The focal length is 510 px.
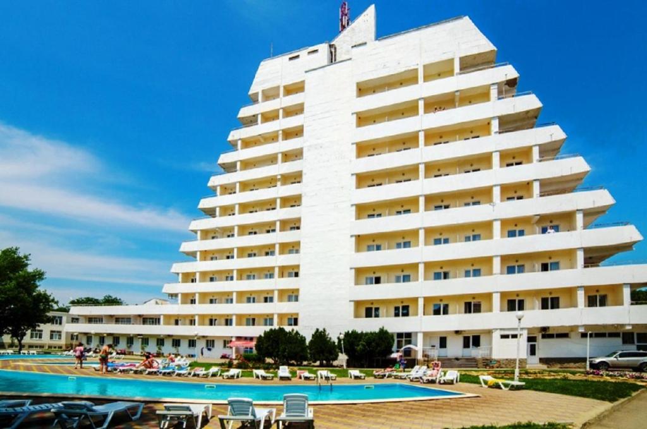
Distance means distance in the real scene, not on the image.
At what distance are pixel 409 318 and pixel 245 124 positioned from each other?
110ft

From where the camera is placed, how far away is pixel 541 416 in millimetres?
14352

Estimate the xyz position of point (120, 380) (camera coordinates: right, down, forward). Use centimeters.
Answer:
(-1066, 874, 2667)

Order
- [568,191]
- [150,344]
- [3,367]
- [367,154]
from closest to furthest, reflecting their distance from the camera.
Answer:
1. [3,367]
2. [568,191]
3. [367,154]
4. [150,344]

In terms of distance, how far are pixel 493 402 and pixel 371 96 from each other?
35323 mm

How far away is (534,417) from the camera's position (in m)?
14.1

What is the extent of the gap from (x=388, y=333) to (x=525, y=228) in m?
13.9

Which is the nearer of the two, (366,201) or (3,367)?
(3,367)

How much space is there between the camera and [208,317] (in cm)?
5662

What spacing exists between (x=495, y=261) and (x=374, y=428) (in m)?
29.9

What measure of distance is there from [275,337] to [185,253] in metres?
25.0

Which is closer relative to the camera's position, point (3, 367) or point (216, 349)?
point (3, 367)

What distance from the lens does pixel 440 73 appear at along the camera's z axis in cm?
4728

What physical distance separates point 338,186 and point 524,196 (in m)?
16.3

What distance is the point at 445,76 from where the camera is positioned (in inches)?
1853

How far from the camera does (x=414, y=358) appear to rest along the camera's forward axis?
1625 inches

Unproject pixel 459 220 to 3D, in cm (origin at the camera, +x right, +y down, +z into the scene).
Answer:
(1110, 52, 4153)

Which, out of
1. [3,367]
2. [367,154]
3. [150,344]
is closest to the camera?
[3,367]

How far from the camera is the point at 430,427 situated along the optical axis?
491 inches

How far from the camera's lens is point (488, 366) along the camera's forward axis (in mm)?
37469

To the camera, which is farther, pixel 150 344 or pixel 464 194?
pixel 150 344

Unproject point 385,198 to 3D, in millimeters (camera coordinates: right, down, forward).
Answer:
(5476, -1404, 45062)

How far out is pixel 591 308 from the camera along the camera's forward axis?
35.7 meters
